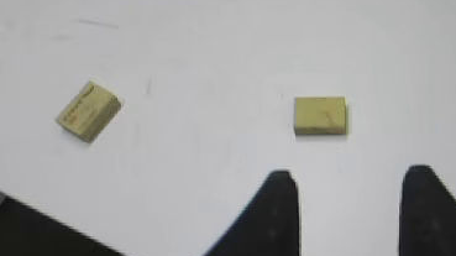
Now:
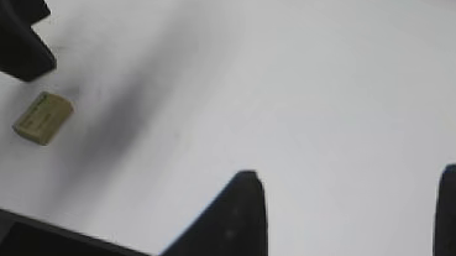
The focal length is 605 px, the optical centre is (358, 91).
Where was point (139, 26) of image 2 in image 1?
[194, 10]
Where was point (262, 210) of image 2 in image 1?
on the gripper
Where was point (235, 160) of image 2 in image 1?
hidden
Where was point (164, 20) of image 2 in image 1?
[222, 5]
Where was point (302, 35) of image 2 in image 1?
[371, 43]
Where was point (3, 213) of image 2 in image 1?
[41, 211]
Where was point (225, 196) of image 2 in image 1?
on the gripper
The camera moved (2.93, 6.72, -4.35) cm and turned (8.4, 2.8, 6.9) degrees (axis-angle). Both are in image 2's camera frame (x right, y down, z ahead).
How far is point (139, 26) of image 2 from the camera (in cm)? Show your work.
In image 1: (194, 10)
Lens distortion: small
Corrected for the turn = (194, 10) rotated by (-8.4, -2.8, -6.9) degrees = (160, 121)
Parallax in y = 121 - 26 = 95 px
Pixels from centre = 121 - 91 = 30 px
Depth = (focal length × move down - pixels from centre × move ahead) / parallax = (605 × 6.72 - 30 × (-4.35)) / 95 = (4065.6 - (-130.5)) / 95 = 4196.1 / 95 = 44.2 cm
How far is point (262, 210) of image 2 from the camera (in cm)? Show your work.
In image 1: it moves with the camera, so can't triangulate
Depth by eye ≈ 11.0 cm
